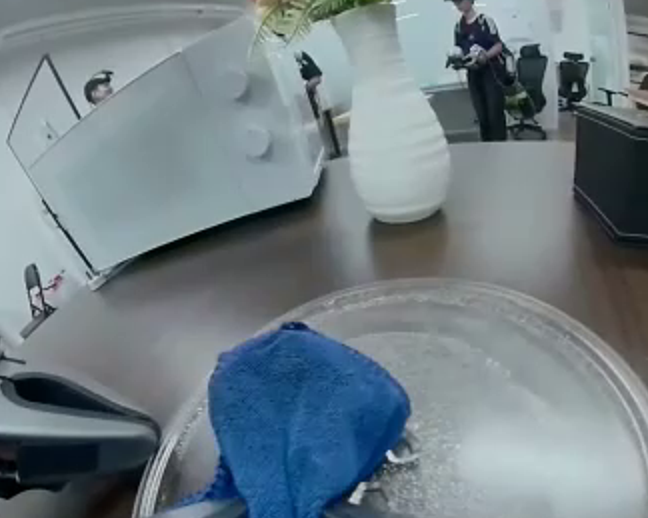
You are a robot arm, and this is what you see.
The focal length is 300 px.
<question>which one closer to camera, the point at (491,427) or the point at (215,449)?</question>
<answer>point at (491,427)</answer>
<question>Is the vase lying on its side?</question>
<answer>No, it's standing upright.</answer>
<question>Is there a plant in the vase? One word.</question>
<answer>Yes</answer>
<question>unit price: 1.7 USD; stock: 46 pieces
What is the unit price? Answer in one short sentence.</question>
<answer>The unit price is 1.7 USD.</answer>
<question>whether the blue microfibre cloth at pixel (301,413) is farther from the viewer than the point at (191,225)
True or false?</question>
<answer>False.</answer>
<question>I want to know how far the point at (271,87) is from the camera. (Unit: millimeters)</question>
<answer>374</answer>
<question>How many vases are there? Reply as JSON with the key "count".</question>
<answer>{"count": 1}</answer>
